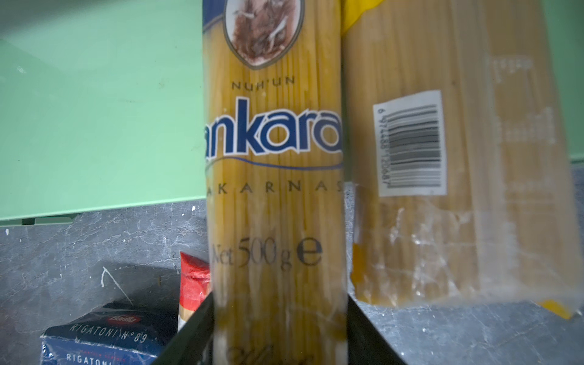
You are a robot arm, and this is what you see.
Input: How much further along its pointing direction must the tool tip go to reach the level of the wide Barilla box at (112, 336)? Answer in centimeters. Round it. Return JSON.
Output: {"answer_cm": 5}
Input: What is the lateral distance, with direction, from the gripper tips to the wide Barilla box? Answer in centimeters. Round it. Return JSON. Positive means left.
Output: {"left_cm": 16}
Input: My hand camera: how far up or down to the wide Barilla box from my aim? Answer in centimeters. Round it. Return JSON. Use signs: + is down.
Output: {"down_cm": 13}
